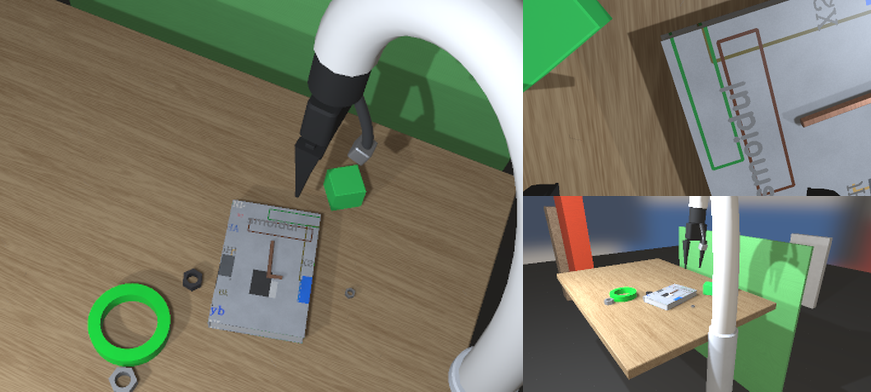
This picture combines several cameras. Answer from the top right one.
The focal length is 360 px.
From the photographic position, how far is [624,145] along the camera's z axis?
0.22 m

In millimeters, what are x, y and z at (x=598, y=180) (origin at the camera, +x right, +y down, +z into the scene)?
(-60, 51, 221)

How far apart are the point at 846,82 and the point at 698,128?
0.08m

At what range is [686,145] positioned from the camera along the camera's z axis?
220 millimetres

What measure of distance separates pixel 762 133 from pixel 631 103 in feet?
0.25

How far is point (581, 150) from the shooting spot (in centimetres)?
21.4

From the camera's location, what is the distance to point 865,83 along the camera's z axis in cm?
19.4

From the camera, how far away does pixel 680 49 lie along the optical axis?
7.03 inches

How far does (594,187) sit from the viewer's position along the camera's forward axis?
222 mm

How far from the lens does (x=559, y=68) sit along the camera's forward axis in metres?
0.20

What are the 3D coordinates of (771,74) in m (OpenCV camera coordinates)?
(0.038, -0.012, 0.187)

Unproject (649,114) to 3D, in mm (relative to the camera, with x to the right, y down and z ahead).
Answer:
(-28, 10, 212)

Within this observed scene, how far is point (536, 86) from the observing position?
201mm

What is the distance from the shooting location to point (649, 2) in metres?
0.19
